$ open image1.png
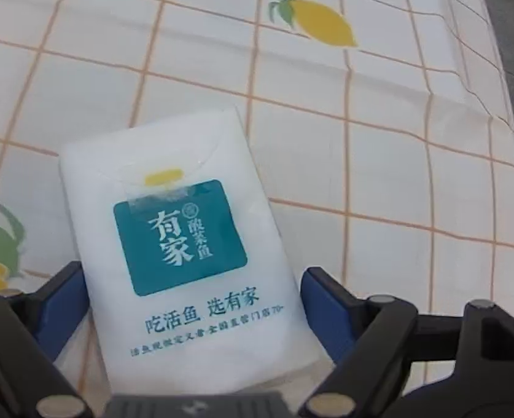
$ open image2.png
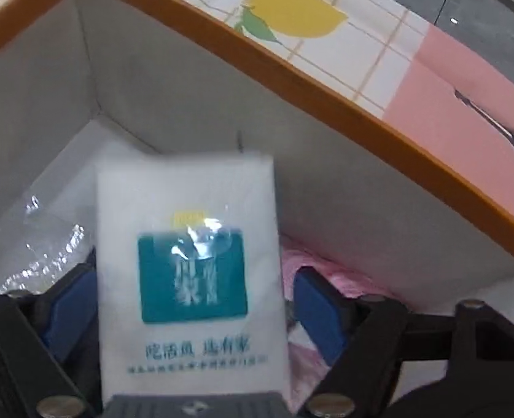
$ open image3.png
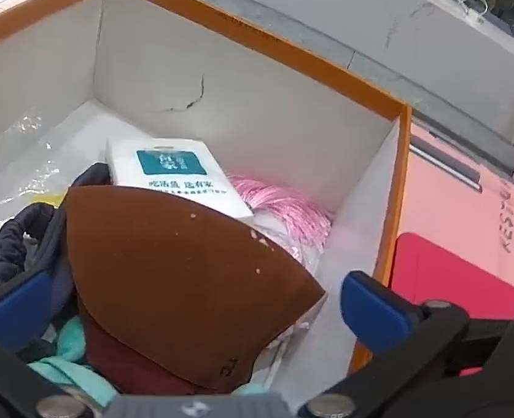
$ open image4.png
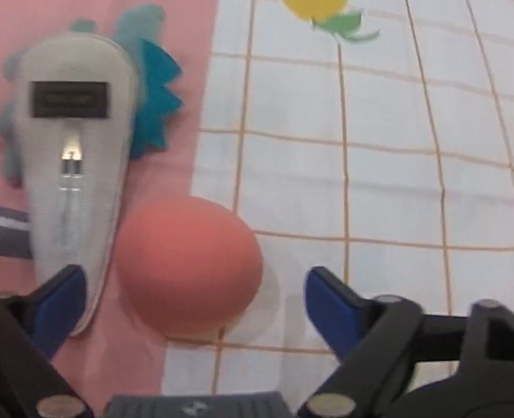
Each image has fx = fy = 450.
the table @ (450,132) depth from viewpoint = 22.2 centimeters
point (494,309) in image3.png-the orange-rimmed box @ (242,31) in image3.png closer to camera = point (494,309) in image3.png
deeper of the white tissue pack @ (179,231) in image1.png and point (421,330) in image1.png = the white tissue pack @ (179,231) in image1.png
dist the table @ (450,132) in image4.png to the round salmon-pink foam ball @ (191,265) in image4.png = 16.7 centimeters
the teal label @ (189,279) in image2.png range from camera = 12.8 centimeters
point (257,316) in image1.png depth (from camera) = 13.2 centimeters
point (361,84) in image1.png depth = 22.7 centimeters
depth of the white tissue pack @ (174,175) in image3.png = 24.9 centimeters
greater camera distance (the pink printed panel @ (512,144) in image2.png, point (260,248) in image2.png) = the pink printed panel @ (512,144) in image2.png
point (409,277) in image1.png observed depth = 20.4 centimeters
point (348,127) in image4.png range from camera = 21.7 centimeters
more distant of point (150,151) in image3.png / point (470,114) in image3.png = point (470,114) in image3.png
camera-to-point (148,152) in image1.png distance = 13.6 centimeters
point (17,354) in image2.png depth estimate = 6.6 centimeters
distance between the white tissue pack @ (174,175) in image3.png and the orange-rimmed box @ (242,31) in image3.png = 9.4 centimeters
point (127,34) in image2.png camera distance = 16.2 centimeters
